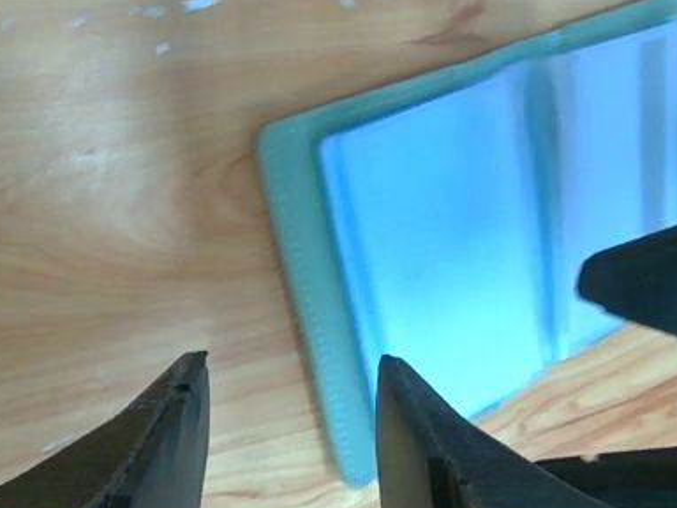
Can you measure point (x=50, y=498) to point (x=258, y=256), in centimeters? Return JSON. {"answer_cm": 11.3}
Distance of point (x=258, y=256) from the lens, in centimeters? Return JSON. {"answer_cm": 18.7}
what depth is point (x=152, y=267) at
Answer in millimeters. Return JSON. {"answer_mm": 172}
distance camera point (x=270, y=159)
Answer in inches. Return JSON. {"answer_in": 7.2}
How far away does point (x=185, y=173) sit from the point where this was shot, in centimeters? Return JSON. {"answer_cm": 17.2}
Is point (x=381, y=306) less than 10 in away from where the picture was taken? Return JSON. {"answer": true}
